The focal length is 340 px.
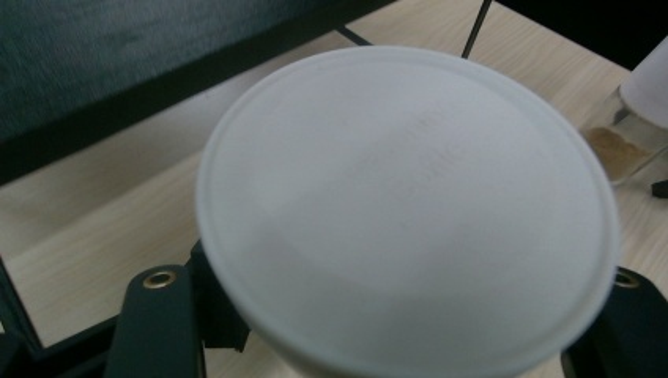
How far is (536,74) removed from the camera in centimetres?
40.9

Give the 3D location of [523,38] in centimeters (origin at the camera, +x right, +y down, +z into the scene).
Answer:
(25.0, -19.9, 44.8)

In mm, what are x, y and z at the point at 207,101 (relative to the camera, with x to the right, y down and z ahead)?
(-130, -90, 349)

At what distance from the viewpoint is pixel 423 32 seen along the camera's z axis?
1.408ft

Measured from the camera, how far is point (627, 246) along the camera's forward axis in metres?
0.300

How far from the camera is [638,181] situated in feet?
1.125

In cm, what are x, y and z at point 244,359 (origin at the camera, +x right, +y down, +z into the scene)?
(-6.0, 11.5, 23.0)

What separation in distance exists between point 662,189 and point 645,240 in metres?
0.066

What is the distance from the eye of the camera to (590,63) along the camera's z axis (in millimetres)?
434

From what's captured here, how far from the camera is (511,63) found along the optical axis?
0.415 meters

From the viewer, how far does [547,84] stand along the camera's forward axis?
402 mm

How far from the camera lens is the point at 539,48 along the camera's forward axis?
0.440 metres

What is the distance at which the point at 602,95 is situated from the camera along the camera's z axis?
15.78 inches
